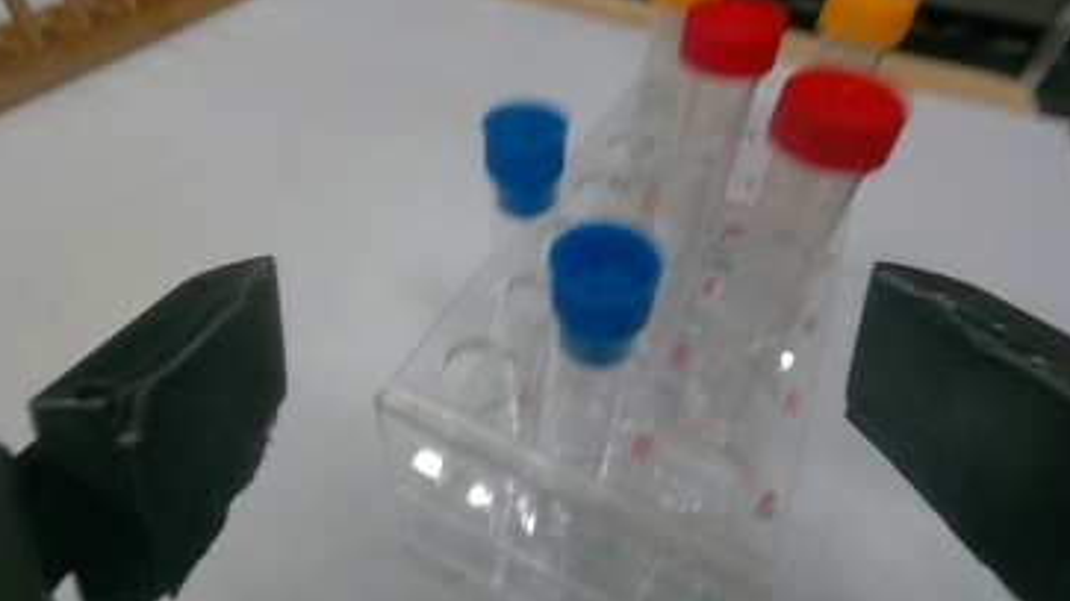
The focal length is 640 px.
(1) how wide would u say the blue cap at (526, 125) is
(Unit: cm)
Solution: 1.4 cm.
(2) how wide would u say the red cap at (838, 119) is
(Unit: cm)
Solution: 1.9 cm.
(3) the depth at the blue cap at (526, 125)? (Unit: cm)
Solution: 11.9 cm.
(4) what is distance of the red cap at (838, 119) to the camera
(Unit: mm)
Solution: 104 mm.
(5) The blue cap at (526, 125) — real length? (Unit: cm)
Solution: 2.2 cm.
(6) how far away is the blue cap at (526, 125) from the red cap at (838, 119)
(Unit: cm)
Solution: 5.3 cm.
